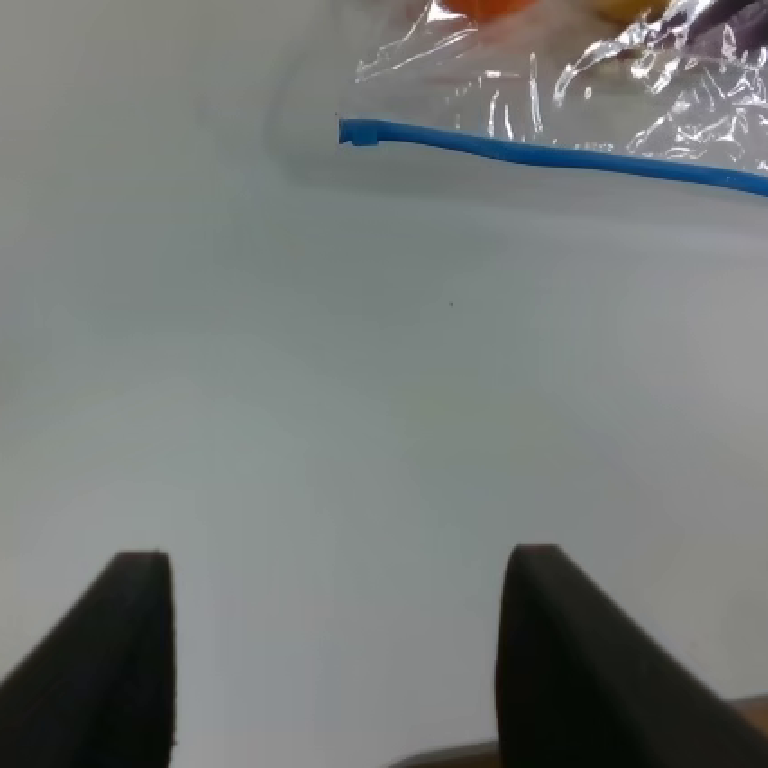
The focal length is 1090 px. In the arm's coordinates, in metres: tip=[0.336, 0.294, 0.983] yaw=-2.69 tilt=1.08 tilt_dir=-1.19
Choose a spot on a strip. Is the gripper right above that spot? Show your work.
Strip: at (594, 161)
Spot straight below the gripper: below the picture
Error right in the picture ≈ 0.160 m
Error up in the picture ≈ 0.338 m
Picture right, in the arm's axes = (cos(yaw), sin(yaw)) = (cos(-2.69), sin(-2.69)) = (-0.900, -0.436)
Picture up, in the arm's axes = (-sin(yaw), cos(yaw)) = (0.436, -0.900)
Move = error right * picture right + error up * picture up = 0.160 * (-0.900, -0.436) + 0.338 * (0.436, -0.900) = (0.003, -0.374) m
Goal = tip + move = (0.336, 0.294) + (0.003, -0.374) = (0.339, -0.080) m
Distance to move = sqrt(0.003^2 + (-0.374)^2) = 0.374 m
Lined up (within 0.02 m)? 0.374 >= 0.02, so no
